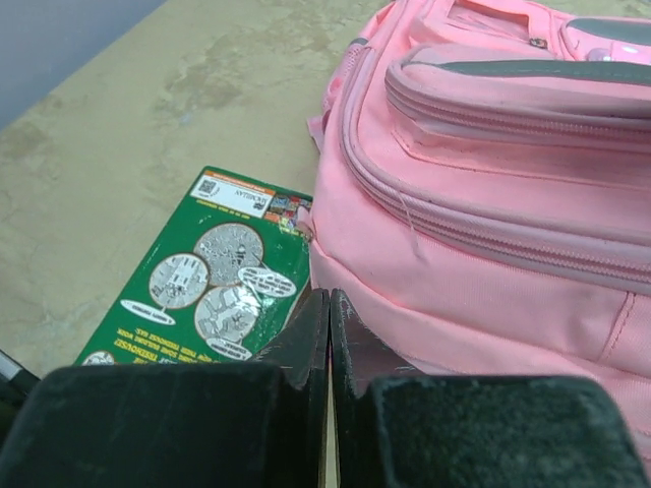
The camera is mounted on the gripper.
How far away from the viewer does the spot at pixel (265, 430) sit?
roughly 3.3 cm
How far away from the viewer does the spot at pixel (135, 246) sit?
roughly 33.7 cm
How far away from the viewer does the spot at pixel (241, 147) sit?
roughly 38.6 cm
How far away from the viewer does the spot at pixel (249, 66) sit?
roughly 44.1 cm
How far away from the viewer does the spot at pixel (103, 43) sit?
roughly 47.1 cm
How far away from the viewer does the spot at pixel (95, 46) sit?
roughly 46.7 cm
